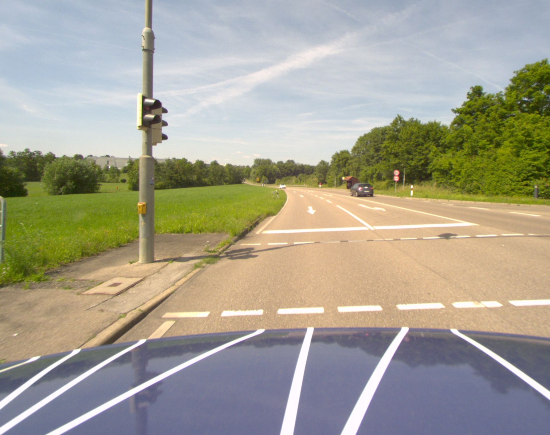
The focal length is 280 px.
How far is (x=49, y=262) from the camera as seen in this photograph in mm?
6020

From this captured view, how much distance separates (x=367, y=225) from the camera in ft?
33.8

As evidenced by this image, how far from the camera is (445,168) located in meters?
29.6

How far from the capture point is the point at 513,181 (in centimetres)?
2040

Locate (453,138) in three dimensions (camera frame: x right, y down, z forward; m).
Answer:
(21.45, -9.37, 30.11)

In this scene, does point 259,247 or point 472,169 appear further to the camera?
point 472,169

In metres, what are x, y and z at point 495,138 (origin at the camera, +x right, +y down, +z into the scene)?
(21.96, -7.74, 24.52)

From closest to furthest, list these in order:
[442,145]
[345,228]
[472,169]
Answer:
1. [345,228]
2. [472,169]
3. [442,145]

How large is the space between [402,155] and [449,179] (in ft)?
34.2

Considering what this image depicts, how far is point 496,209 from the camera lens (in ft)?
45.2

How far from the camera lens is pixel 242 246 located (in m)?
8.12

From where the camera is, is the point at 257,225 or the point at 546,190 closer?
the point at 257,225

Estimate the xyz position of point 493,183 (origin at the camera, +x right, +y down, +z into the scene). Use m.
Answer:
(19.35, -2.95, 22.16)

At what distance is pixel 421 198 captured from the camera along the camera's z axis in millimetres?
21887

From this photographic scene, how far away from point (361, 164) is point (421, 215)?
174 ft

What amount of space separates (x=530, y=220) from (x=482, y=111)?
27039 millimetres

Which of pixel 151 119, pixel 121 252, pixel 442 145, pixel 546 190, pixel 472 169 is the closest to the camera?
pixel 151 119

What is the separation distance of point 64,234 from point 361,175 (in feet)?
179

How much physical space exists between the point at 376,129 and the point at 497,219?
57.7m

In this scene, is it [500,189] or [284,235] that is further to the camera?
[500,189]

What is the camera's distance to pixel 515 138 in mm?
20053

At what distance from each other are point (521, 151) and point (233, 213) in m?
23.8

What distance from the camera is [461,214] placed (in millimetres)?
12086
